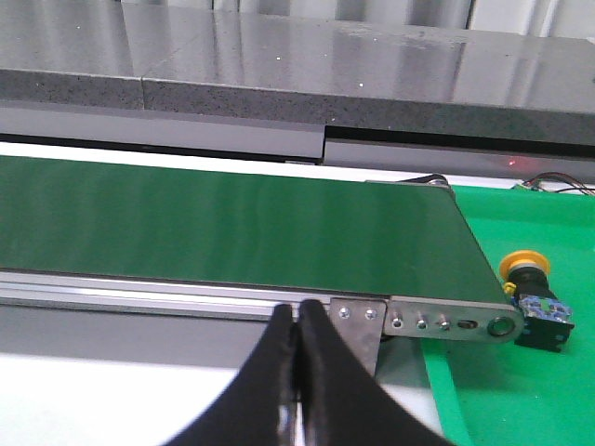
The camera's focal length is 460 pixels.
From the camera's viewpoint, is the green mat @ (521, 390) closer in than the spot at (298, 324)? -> No
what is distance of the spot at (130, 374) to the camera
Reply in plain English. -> The spot at (130, 374) has a depth from the camera of 30.0 cm.
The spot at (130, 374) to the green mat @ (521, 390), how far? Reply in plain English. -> The green mat @ (521, 390) lies at a distance from the spot at (130, 374) of about 25.7 cm.
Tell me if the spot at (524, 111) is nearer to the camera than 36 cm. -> No
